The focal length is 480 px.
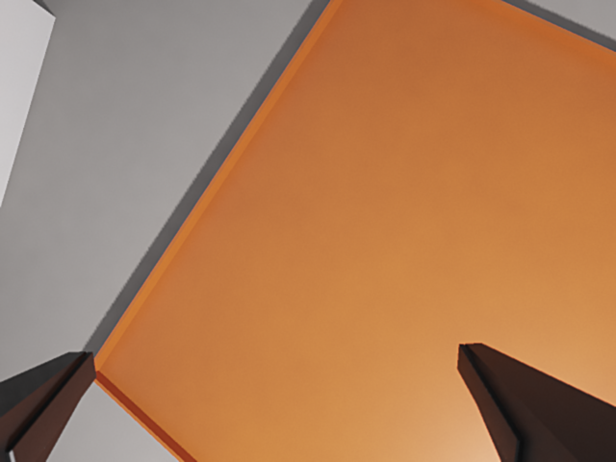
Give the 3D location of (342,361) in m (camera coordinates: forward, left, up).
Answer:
(0.254, -0.018, -0.070)

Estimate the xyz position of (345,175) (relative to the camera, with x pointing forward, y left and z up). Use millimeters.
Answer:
(267, -21, 31)

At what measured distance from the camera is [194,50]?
305 millimetres

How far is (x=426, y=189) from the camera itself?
0.837 feet

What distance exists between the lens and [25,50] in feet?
1.046

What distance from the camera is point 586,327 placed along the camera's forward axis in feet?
0.749

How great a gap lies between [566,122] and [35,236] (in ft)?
1.072

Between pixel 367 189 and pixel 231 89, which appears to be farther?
pixel 231 89

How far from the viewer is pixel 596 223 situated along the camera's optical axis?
0.233 m

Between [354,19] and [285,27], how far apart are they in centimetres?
4.3

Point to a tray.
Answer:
(386, 244)

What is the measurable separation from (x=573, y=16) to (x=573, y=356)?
0.573 feet

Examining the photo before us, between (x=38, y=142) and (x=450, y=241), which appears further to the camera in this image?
(x=38, y=142)

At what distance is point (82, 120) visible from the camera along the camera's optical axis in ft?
1.048

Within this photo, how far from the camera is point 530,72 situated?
0.819 feet

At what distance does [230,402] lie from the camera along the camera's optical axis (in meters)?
0.266

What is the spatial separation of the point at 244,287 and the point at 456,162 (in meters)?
0.136

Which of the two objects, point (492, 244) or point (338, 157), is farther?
point (338, 157)
